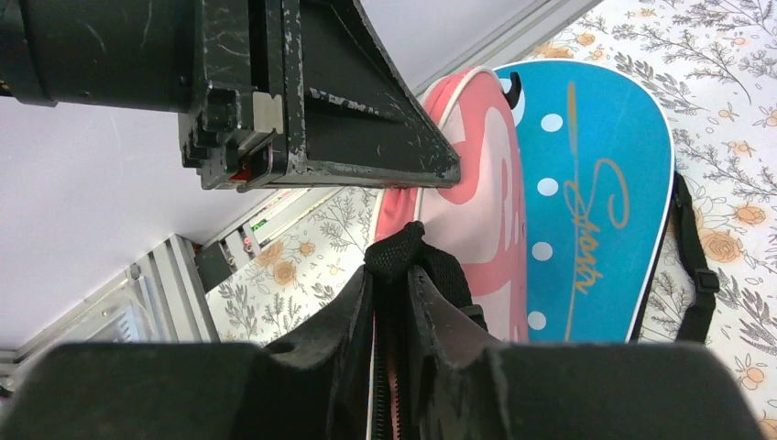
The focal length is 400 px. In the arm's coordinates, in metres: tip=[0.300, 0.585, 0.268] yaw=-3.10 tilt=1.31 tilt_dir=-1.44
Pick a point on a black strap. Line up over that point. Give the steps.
Black strap: at (694, 325)
Where the gripper would land: (390, 273)
Offset right in the image ≈ 0.183 m
Offset up in the image ≈ 0.011 m, ignoring height (the point only appears below the landing spot because of the viewpoint)
Image right, in the arm's axes = (cos(yaw), sin(yaw)) = (cos(-3.10), sin(-3.10)) = (-0.999, -0.042)
Image up, in the arm's axes = (-sin(yaw), cos(yaw)) = (0.042, -0.999)
Move = offset right × image right + offset up × image up = 0.183 × (-0.999, -0.042) + 0.011 × (0.042, -0.999) = (-0.182, -0.019) m
New position = tip + move = (0.300, 0.585) + (-0.182, -0.019) = (0.118, 0.566) m
Length of the move = √((-0.182)² + (-0.019)²) = 0.183 m
Lined up before moving (within 0.02 m)? 0.183 ≥ 0.02, so no
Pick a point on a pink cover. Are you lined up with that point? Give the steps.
Pink cover: at (470, 214)
Where the gripper would land: (390, 273)
Offset right in the image ≈ 0.029 m
Offset up in the image ≈ 0.029 m
Image right, in the arm's axes = (cos(yaw), sin(yaw)) = (cos(-3.10), sin(-3.10)) = (-0.999, -0.042)
Image up, in the arm's axes = (-sin(yaw), cos(yaw)) = (0.042, -0.999)
Move = offset right × image right + offset up × image up = 0.029 × (-0.999, -0.042) + 0.029 × (0.042, -0.999) = (-0.028, -0.030) m
New position = tip + move = (0.300, 0.585) + (-0.028, -0.030) = (0.272, 0.555) m
Length of the move = √((-0.028)² + (-0.030)²) = 0.041 m
Lined up (within 0.02 m)? 0.041 ≥ 0.02, so no
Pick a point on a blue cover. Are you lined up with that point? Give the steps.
Blue cover: at (597, 188)
Where the gripper would land: (390, 273)
Offset right in the image ≈ 0.128 m
Offset up in the image ≈ 0.136 m
Image right, in the arm's axes = (cos(yaw), sin(yaw)) = (cos(-3.10), sin(-3.10)) = (-0.999, -0.042)
Image up, in the arm's axes = (-sin(yaw), cos(yaw)) = (0.042, -0.999)
Move = offset right × image right + offset up × image up = 0.128 × (-0.999, -0.042) + 0.136 × (0.042, -0.999) = (-0.122, -0.141) m
New position = tip + move = (0.300, 0.585) + (-0.122, -0.141) = (0.178, 0.444) m
Length of the move = √((-0.122)² + (-0.141)²) = 0.186 m
Lined up (within 0.02 m)? 0.186 ≥ 0.02, so no
